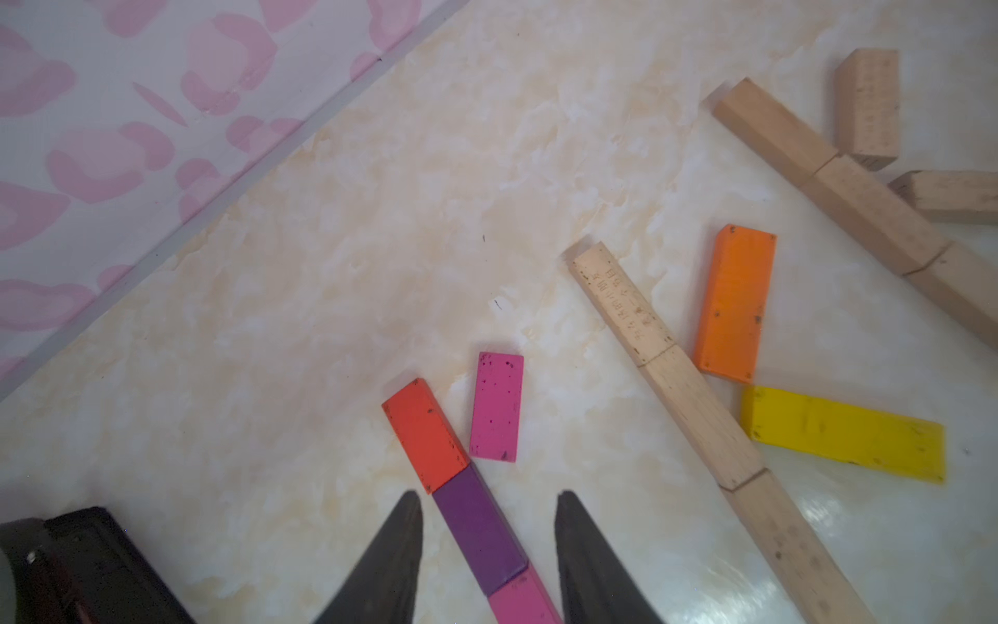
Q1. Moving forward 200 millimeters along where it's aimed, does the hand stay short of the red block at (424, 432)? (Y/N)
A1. N

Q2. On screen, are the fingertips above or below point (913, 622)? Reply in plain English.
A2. In the camera image, the fingertips are above point (913, 622).

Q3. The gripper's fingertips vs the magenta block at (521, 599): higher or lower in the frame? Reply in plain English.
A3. In the frame, the gripper's fingertips appear higher than the magenta block at (521, 599).

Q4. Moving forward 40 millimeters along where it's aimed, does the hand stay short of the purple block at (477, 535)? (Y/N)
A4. Y

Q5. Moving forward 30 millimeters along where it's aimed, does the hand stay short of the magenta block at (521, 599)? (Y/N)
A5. Y

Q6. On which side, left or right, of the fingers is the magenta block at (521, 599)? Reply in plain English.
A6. In the photo, the magenta block at (521, 599) is found to the right of the gripper.

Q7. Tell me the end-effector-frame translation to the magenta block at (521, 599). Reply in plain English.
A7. In the end effector's own frame, reaching the magenta block at (521, 599) takes a move of 1.9 centimeters right, 13.5 centimeters down and 4.4 centimeters forward.

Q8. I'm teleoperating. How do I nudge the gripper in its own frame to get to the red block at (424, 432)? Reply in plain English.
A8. Using the gripper's own axes, the move from the fingertips to the red block at (424, 432) is 4.0 centimeters left, 7.7 centimeters down and 10.2 centimeters forward.

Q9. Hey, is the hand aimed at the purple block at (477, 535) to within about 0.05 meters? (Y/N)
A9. N

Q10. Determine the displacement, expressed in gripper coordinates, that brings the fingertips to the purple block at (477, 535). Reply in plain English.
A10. The hand-frame displacement from the fingertips to the purple block at (477, 535) is 0.6 centimeters left, 11.5 centimeters down and 6.5 centimeters forward.

